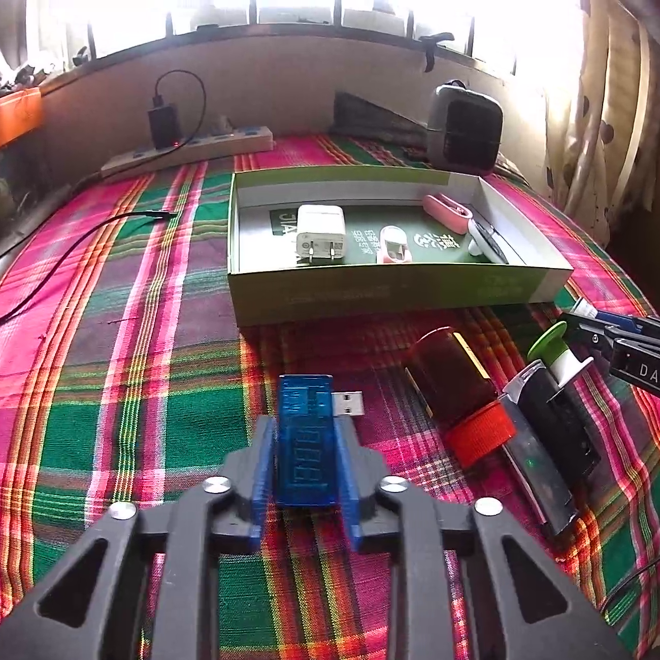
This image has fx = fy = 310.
If I'm facing the camera, should I look to my left or right of the pink clip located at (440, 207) to find the white charger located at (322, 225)?
Right
Which of the pink clip or the white charger could be slid left, as the camera sees it, without getting any closer to the other?
The white charger
